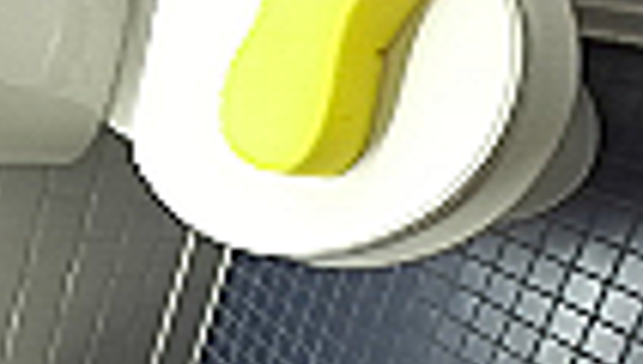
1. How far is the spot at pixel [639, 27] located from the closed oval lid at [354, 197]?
about 51.5 centimeters
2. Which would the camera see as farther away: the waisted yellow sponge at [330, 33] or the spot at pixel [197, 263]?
the spot at pixel [197, 263]
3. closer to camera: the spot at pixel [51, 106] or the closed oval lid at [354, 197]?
the closed oval lid at [354, 197]
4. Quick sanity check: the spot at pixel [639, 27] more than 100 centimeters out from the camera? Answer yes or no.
no
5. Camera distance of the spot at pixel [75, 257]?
about 99.4 centimeters
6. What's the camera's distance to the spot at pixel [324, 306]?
about 103.1 centimeters
